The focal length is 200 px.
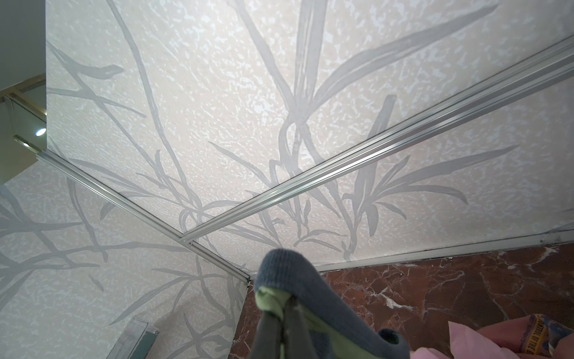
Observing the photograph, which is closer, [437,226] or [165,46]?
[165,46]

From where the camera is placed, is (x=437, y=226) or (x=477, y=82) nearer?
(x=477, y=82)

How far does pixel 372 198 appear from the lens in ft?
1.66

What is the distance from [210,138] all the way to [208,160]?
0.08 metres

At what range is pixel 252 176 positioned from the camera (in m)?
0.55

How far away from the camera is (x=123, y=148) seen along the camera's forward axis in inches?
23.44

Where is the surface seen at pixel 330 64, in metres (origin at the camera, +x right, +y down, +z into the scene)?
(0.082, -0.175, 0.325)

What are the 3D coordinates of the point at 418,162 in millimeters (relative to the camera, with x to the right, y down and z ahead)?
(281, -35, 408)

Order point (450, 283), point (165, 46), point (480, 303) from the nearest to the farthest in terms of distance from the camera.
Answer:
point (165, 46) < point (480, 303) < point (450, 283)

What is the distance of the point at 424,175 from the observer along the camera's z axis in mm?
426

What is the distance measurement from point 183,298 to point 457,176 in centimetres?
101.6

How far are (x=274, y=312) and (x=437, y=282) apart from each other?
0.62 m

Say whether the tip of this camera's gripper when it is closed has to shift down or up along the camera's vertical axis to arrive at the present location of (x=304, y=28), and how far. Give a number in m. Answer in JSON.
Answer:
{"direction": "up", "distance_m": 0.263}

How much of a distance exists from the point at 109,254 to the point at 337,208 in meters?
0.83

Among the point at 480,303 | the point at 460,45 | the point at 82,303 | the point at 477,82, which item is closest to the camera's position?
the point at 460,45

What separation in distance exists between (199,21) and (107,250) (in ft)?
2.65

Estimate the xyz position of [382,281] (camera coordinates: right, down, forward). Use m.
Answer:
(0.302, 0.279, 0.594)

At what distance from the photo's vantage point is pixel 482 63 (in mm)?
280

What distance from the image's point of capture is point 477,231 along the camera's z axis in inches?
19.29

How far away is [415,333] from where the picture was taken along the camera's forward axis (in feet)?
1.56

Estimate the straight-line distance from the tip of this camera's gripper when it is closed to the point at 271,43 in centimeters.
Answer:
34.4

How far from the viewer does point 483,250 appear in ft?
1.59

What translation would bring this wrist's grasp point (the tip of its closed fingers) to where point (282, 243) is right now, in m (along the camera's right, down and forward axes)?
(0.012, 0.176, 0.678)

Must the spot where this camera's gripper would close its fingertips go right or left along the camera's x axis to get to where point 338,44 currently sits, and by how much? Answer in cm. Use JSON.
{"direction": "right", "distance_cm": 9.0}

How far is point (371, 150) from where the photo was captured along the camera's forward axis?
0.37 meters

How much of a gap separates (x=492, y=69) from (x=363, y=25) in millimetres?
189
